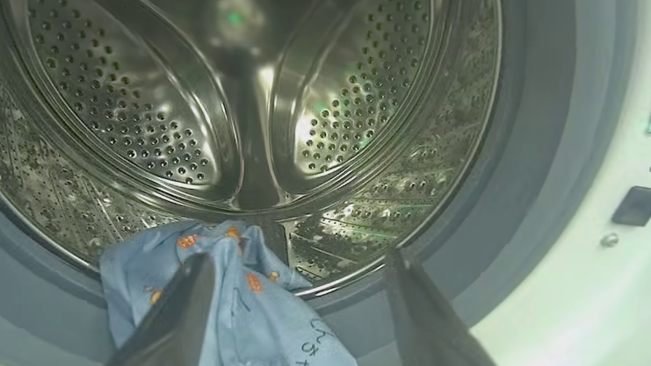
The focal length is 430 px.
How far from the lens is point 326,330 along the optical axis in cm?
25.8

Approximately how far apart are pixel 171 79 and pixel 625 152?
17.61 inches

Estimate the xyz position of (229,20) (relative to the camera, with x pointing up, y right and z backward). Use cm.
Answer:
(17.4, -10.4, -47.2)

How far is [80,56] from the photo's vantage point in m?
0.472

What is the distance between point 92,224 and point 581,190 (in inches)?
17.76

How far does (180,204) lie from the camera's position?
0.575 metres

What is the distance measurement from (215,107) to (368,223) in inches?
9.24

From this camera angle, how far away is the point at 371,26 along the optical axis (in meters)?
0.511

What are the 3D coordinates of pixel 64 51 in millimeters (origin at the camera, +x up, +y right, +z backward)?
(144, -286, -466)

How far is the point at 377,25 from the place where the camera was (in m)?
0.512

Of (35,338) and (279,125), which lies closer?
(35,338)

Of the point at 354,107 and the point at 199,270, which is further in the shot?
the point at 354,107

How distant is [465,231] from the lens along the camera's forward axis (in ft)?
0.824

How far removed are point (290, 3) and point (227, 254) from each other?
1.032 ft

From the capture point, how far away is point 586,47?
177 mm

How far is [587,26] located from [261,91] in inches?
15.28

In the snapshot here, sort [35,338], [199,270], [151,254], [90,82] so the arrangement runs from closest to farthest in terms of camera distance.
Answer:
[199,270] < [35,338] < [151,254] < [90,82]

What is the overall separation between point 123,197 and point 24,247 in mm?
288

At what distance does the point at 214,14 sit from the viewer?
46.6 centimetres

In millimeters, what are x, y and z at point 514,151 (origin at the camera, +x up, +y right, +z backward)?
(16, 96, -223)

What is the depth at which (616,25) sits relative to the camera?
0.174 meters

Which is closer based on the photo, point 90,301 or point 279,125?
point 90,301

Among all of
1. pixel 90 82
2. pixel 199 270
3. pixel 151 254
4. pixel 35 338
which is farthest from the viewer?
pixel 90 82
